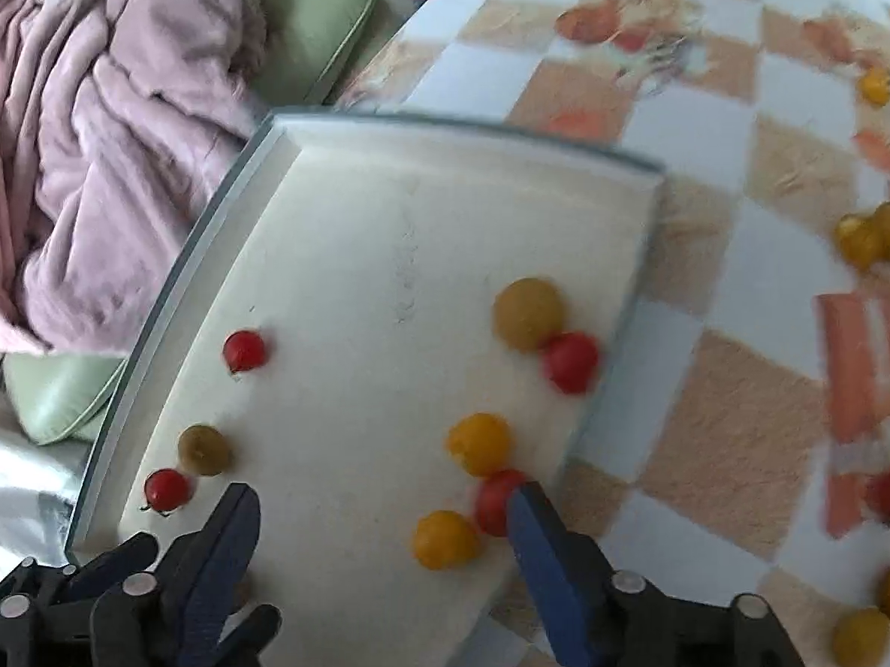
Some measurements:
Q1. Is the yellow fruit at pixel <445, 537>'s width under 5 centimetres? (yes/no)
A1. yes

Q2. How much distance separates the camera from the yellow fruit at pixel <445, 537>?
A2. 146 millimetres

